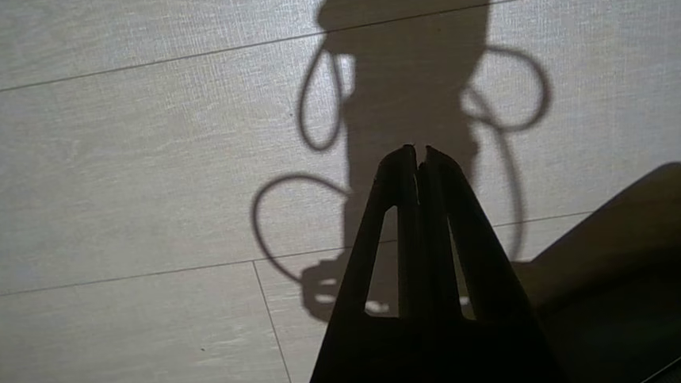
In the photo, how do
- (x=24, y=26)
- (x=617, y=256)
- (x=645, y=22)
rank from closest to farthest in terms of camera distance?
(x=645, y=22), (x=24, y=26), (x=617, y=256)

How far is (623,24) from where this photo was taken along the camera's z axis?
0.396 metres

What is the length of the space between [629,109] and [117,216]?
47.1 cm

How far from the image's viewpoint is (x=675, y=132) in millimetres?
428

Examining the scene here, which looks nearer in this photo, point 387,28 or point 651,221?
point 387,28

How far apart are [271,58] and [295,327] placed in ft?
0.901

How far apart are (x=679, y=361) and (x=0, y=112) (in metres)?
0.553

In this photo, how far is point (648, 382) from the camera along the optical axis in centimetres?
30.2

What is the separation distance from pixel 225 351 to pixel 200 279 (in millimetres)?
93

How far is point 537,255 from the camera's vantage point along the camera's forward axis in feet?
1.595

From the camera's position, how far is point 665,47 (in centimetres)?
40.0

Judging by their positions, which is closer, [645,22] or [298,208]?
[645,22]

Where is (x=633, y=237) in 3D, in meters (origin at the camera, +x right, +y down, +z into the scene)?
(0.277, 0.044, 0.471)

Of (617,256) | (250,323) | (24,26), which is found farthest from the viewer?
(250,323)

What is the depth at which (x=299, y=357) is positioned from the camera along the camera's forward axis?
55.5 centimetres

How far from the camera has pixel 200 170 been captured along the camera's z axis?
1.552ft

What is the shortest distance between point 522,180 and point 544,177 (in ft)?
0.065

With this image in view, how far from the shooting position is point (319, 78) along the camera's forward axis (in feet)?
1.415

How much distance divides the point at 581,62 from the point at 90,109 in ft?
1.368

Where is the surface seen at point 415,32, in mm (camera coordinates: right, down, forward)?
(61, -128, 411)

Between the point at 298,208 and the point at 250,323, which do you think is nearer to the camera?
the point at 298,208

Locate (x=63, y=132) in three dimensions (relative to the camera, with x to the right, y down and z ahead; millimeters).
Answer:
(-243, -52, 469)

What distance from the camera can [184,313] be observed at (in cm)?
54.2
